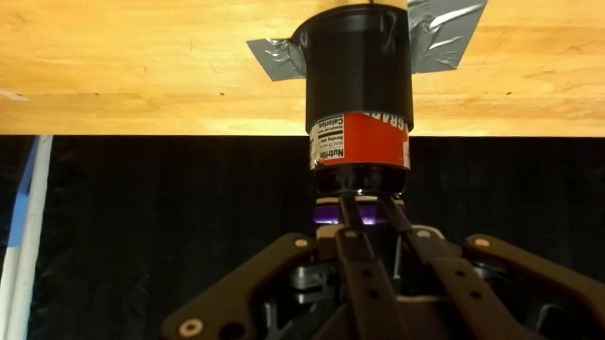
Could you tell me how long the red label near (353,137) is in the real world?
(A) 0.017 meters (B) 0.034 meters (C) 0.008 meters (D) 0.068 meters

D

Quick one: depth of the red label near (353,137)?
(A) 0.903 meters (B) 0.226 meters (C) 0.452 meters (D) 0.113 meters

B

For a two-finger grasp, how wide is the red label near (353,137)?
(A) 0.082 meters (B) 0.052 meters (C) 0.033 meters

C

